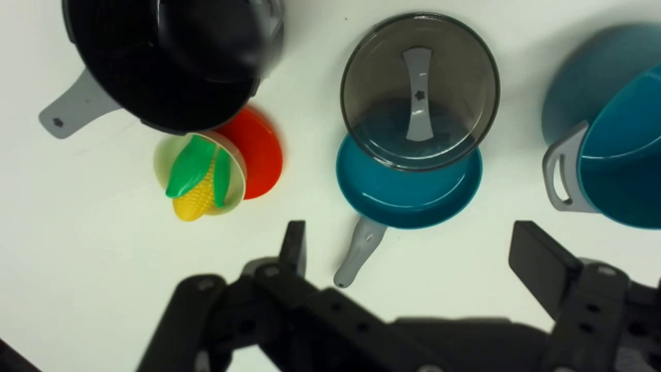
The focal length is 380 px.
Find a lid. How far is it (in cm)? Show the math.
Pixel: (420, 93)
Endpoints: (341, 92), (499, 92)
Span in pixels = 499 - 341 = 158 px
Actual span ≈ 11.4 cm
Depth = focal length * actual span / span in pixels = 380 * 11.4 / 158 = 27.4 cm
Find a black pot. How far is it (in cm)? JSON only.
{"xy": [126, 88], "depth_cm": 25.4}
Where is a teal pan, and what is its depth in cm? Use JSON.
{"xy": [408, 203], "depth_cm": 34.5}
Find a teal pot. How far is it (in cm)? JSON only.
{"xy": [578, 98], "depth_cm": 23.1}
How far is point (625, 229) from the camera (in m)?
0.333
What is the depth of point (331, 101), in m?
0.310
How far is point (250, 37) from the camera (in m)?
0.290
